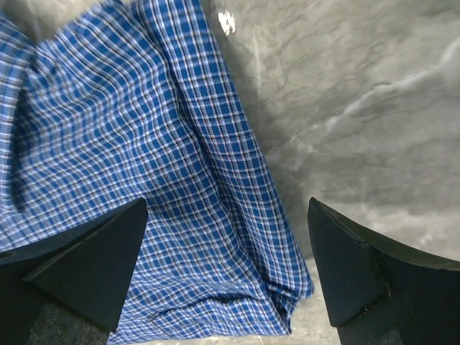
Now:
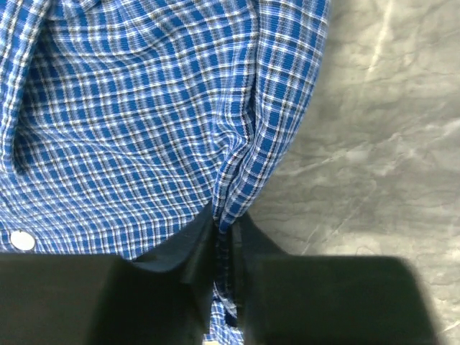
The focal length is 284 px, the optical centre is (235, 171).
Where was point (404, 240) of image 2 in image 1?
hidden
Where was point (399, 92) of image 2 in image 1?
[284, 105]
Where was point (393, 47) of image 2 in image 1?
[268, 75]
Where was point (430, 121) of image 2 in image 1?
[313, 122]
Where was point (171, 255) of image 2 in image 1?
on the gripper
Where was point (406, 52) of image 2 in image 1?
[278, 76]
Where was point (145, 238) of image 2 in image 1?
hidden
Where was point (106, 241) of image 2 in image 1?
hidden
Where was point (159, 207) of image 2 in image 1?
hidden
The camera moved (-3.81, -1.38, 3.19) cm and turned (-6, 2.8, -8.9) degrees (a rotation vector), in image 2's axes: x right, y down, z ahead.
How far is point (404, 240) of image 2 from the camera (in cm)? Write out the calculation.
Match in image 1: hidden, so can't triangulate
Depth ≈ 13.7 cm
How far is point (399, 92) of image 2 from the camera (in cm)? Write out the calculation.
Match in image 1: (284, 105)
Lens distortion: small
With the camera's turn undone = (284, 105) rotated by (6, -2.8, 8.9) degrees = (283, 81)
Shift in x = 283 - 399 = -116 px
Pixels from centre = 283 - 235 = 48 px
Depth = (focal length × move right - pixels from centre × move ahead) / shift = (284 × (-3.81) - 48 × 3.19) / (-116) = (-1082.04 - 153.12) / (-116) = -1235.16 / (-116) = 10.6 cm
